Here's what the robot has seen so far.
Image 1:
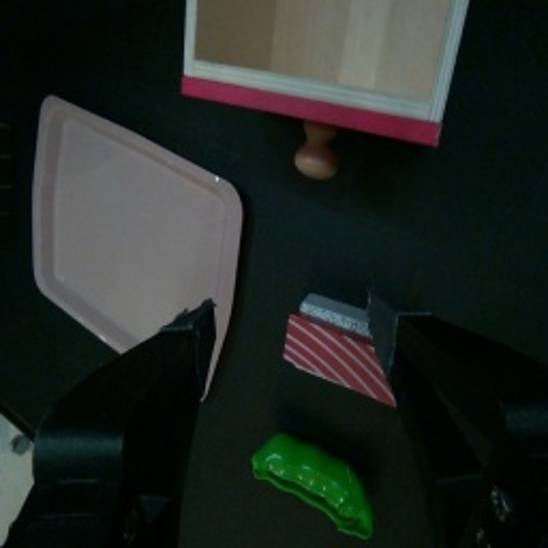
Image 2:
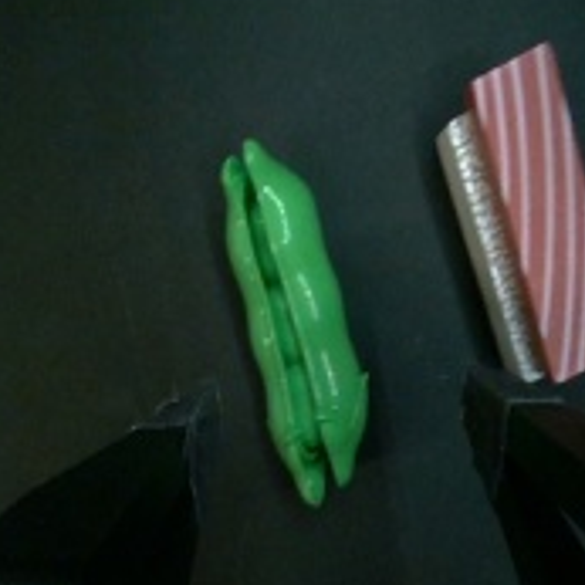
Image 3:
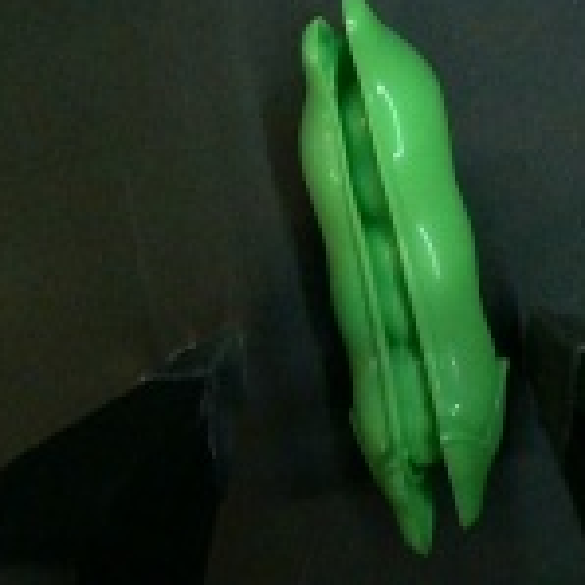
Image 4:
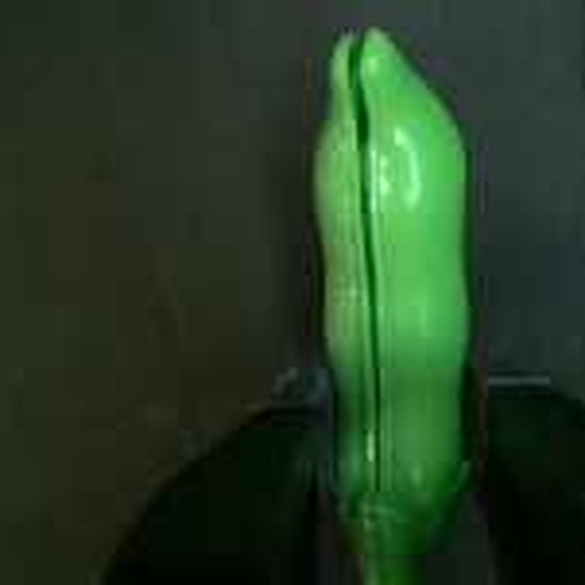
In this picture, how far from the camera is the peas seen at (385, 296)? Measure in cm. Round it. 12 cm, roughly.
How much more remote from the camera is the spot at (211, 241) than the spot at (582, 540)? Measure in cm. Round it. 10 cm farther.
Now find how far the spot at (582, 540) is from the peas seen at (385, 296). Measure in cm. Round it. It's about 6 cm.
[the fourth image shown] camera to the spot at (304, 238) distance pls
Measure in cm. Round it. The camera is 17 cm from the spot at (304, 238).
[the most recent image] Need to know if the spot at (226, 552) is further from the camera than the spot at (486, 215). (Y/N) N
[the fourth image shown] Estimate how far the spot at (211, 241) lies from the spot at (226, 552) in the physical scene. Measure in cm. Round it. Roughly 10 cm in a straight line.
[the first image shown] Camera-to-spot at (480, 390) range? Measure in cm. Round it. Approximately 8 cm.
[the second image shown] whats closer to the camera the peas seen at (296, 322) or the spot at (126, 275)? Closer: the peas seen at (296, 322)
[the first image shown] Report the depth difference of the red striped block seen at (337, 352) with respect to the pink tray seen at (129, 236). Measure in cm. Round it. Just about -11 cm.
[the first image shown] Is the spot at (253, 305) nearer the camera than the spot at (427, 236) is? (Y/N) N
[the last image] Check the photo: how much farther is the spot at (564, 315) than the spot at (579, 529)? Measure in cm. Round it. Depth difference is 9 cm.
